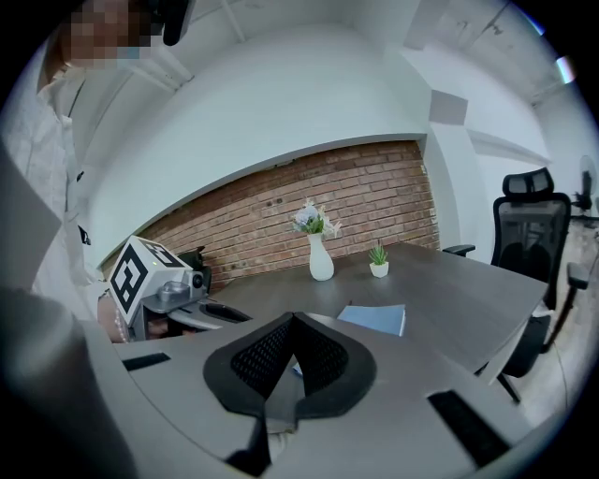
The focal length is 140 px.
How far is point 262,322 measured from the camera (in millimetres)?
90

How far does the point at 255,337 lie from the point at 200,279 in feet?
0.47

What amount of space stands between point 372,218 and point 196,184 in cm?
119.5

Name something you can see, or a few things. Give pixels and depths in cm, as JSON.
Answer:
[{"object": "book", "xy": [374, 318], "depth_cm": 27.0}]

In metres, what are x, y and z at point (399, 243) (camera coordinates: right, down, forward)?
(0.657, 0.008, 0.790)

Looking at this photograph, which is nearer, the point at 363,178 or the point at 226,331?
the point at 226,331

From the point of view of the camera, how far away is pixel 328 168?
0.83 m

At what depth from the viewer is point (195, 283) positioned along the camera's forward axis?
0.15 metres

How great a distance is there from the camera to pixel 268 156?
2.421 ft

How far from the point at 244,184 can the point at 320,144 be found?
1.842 ft

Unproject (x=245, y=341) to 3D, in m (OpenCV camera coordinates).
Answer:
(-0.026, 0.050, 0.061)

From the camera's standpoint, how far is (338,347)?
61mm

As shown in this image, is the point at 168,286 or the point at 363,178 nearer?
the point at 168,286

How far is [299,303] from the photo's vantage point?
1.476ft

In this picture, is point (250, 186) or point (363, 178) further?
point (250, 186)

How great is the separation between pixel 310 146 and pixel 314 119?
0.627 ft

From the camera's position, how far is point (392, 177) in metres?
0.78

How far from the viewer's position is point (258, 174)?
894mm
